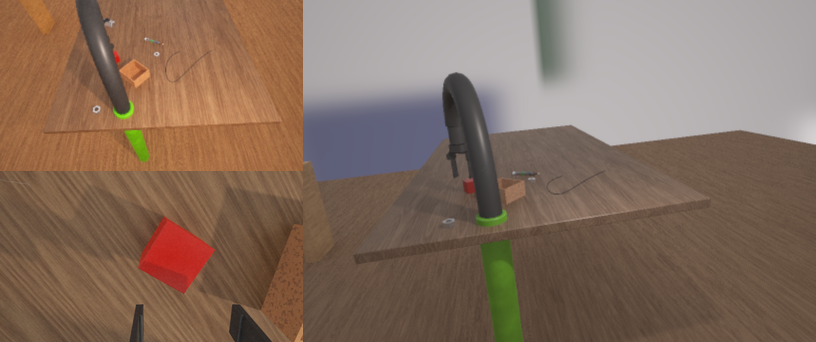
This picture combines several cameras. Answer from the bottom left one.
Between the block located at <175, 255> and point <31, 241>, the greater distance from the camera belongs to point <31, 241>.
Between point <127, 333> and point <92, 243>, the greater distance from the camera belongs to point <127, 333>.
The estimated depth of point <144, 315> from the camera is 217 mm.
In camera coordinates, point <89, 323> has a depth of 221 mm.
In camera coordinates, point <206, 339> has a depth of 226 mm.
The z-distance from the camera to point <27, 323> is 221 mm.
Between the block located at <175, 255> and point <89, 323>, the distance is 141 mm.
